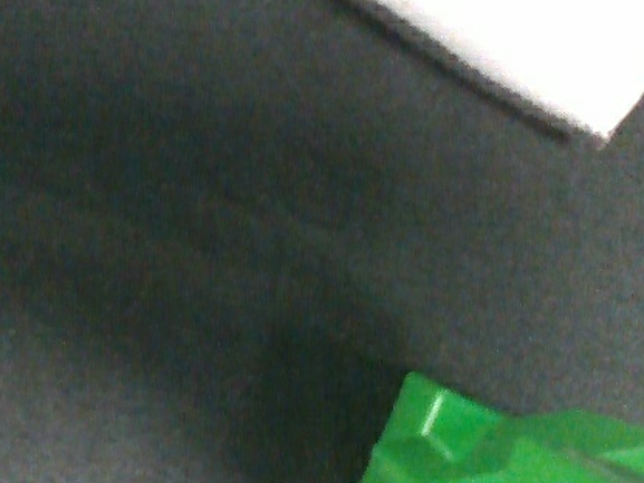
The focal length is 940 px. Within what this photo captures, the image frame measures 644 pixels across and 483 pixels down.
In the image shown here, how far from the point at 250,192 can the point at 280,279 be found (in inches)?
0.68

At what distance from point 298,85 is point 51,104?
0.046 meters

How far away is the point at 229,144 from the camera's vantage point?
0.580 feet

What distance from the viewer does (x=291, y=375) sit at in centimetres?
17.6

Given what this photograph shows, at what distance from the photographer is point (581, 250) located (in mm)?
179

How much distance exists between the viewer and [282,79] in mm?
177

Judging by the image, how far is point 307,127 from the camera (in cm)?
17.7

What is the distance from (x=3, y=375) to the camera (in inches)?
6.84

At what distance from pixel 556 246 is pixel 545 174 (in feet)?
0.045

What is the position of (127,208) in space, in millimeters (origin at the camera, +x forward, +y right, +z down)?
(176, -37, -6)

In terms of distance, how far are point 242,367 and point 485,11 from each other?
0.077 m

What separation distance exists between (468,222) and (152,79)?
6.5 centimetres

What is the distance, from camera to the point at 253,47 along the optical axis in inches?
6.98

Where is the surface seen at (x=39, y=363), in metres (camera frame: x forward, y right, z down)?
(0.174, -0.053, 0.023)

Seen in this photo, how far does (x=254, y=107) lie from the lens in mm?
177

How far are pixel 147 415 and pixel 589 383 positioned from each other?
0.082 metres

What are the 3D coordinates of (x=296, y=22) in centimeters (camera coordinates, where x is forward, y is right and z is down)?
(17.8, -0.5, -4.1)

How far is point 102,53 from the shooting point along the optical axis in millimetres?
176
